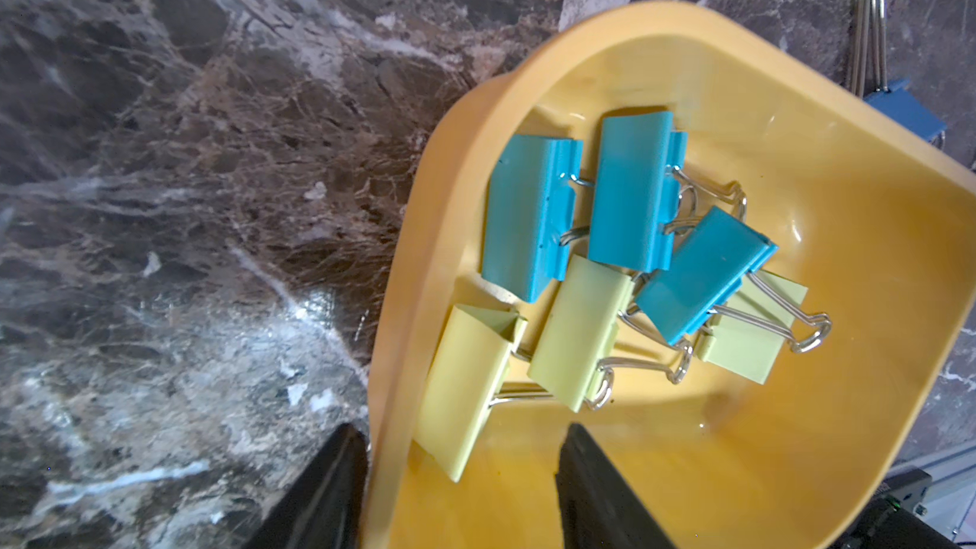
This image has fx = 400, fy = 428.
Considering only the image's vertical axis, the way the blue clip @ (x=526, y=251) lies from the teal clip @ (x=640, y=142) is down.
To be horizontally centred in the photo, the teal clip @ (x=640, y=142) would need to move left.
